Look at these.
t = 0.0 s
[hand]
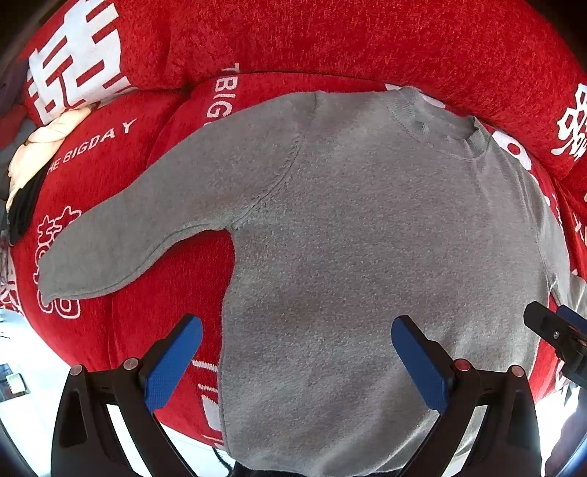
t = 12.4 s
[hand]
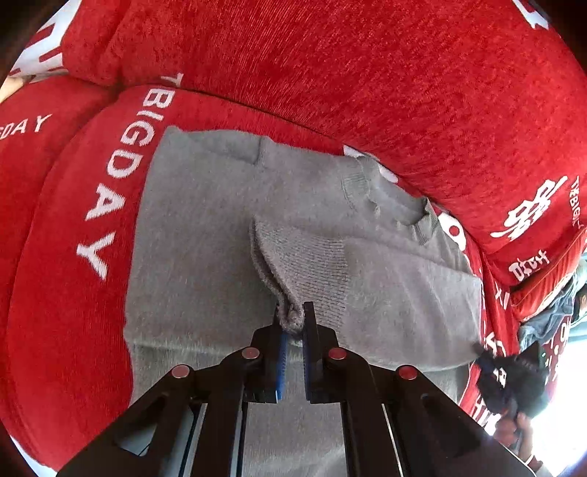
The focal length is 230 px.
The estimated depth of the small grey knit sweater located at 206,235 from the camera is five inches.
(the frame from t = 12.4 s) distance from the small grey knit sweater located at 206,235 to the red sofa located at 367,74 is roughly seven inches
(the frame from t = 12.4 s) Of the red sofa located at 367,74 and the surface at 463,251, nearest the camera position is the red sofa located at 367,74.
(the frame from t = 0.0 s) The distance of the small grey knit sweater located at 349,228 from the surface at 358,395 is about six inches.
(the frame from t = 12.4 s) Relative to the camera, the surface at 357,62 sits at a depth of five inches.
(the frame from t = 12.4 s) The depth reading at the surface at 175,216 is five inches.
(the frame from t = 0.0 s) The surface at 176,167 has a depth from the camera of eight inches.
